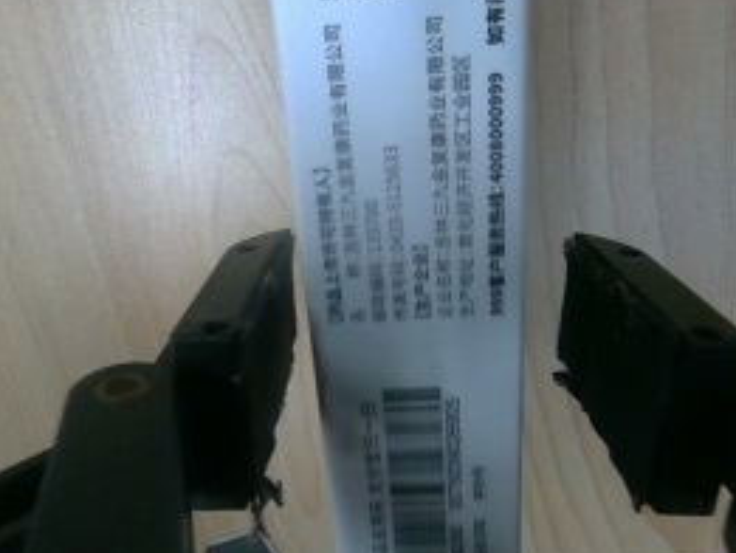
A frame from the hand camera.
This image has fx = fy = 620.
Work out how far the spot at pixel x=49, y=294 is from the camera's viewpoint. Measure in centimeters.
roughly 18.3 cm
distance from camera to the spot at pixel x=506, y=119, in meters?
roughly 0.074 m
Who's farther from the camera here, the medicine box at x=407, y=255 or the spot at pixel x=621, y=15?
the spot at pixel x=621, y=15
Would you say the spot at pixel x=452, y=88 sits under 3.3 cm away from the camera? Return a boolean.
false
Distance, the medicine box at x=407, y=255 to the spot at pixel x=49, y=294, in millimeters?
roughly 144 mm
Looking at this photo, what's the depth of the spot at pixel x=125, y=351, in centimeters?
roughly 19.0 cm
